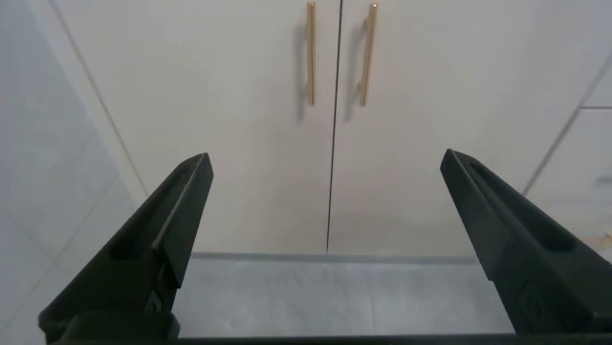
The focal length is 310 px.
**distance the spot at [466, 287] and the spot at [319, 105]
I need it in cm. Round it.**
64 centimetres.

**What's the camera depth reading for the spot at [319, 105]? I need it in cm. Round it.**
48 centimetres.

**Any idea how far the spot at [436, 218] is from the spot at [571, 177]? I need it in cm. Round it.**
25 centimetres.

